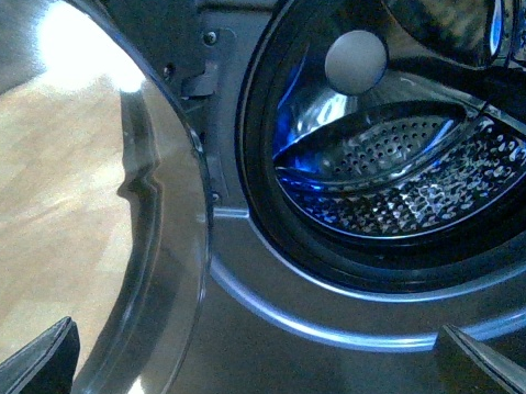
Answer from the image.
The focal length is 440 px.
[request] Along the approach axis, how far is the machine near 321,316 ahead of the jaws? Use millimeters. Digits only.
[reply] 335
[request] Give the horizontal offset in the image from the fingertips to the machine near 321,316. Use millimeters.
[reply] right by 120
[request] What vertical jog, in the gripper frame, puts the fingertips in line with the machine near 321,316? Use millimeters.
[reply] down by 256
